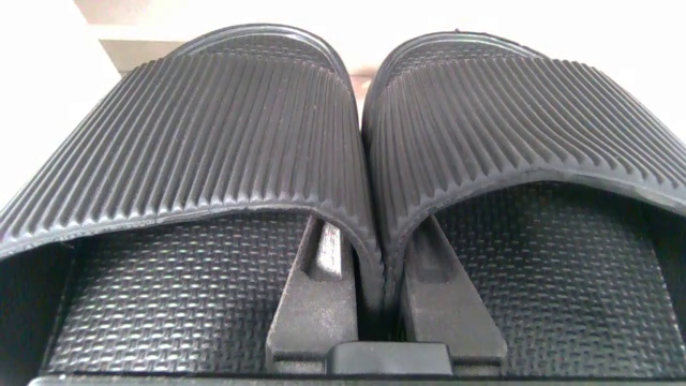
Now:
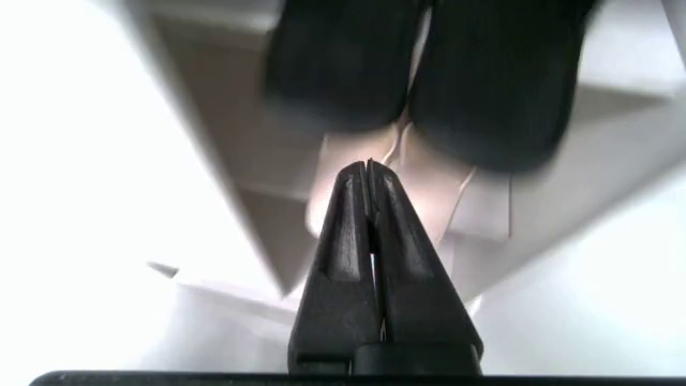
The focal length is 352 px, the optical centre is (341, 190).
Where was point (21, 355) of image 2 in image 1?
out of view
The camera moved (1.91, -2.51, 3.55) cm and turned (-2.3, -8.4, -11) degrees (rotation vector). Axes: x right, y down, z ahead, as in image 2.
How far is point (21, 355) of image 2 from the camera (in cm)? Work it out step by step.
In image 1: out of view, so can't triangulate
Depth ≈ 72.4 cm
